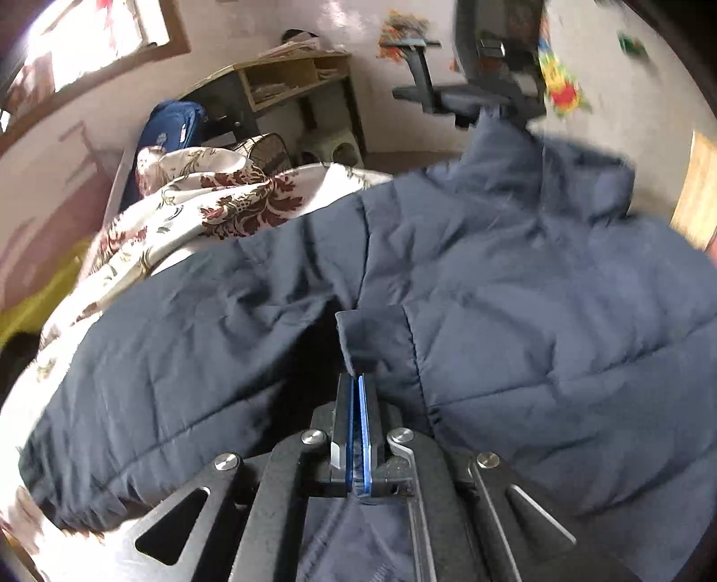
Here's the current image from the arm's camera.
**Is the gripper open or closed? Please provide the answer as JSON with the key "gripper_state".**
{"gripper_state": "closed"}

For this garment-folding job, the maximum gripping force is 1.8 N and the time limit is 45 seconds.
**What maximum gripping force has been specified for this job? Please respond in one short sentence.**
The maximum gripping force is 1.8 N.

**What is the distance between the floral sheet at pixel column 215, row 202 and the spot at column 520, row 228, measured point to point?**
34.4 cm.

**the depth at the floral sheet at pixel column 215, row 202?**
29.7 cm.

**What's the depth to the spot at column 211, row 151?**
40.7 cm.

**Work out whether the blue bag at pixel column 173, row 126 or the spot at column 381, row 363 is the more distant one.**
The blue bag at pixel column 173, row 126.

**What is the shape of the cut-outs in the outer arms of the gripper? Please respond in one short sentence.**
The cut-outs are roughly triangular.

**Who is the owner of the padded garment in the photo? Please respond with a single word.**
Unknown

